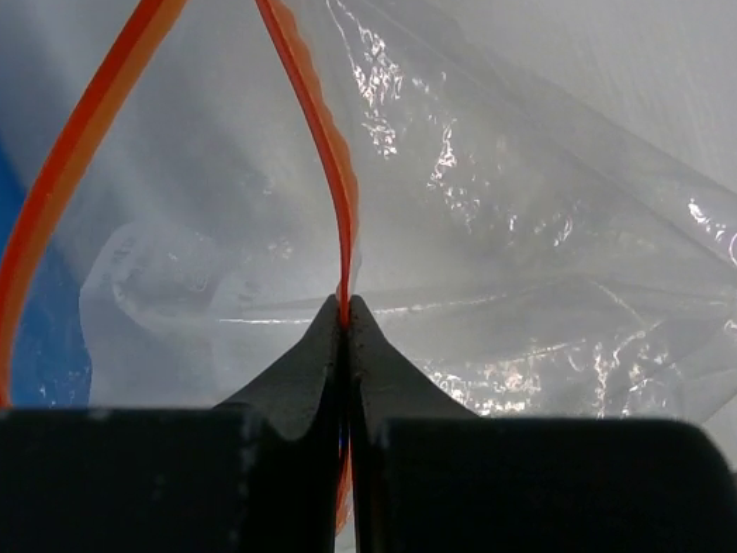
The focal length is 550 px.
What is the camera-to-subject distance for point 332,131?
293 millimetres

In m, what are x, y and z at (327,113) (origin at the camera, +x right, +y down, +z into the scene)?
(-0.023, -0.088, 0.290)

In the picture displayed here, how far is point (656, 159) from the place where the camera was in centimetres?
31.5

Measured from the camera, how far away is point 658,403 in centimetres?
35.0

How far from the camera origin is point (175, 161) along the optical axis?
0.950ft

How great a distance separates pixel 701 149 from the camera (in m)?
0.315

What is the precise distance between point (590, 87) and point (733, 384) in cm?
21.9

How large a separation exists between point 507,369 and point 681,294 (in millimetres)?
116

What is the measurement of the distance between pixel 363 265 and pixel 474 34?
0.454 ft

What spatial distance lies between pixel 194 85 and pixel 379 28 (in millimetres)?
101

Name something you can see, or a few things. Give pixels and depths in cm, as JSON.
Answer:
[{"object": "zipper", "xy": [311, 100], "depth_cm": 28.7}]

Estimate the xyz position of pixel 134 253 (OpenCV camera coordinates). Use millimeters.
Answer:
(-135, -13, 305)

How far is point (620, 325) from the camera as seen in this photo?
0.342 metres

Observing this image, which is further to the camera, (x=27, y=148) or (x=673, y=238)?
(x=673, y=238)

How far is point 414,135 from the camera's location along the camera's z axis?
297 millimetres

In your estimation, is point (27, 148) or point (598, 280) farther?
point (598, 280)

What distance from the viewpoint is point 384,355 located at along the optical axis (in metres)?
0.115
